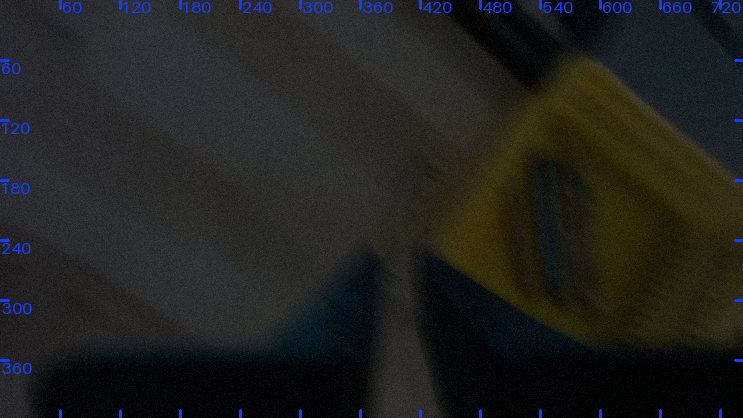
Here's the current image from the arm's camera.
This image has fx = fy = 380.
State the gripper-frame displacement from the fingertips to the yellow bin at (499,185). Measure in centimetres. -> right: 4.5; up: 0.7; forward: 6.1
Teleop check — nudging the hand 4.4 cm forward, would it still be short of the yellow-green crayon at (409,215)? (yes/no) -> yes
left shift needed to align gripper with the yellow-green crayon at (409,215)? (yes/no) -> no
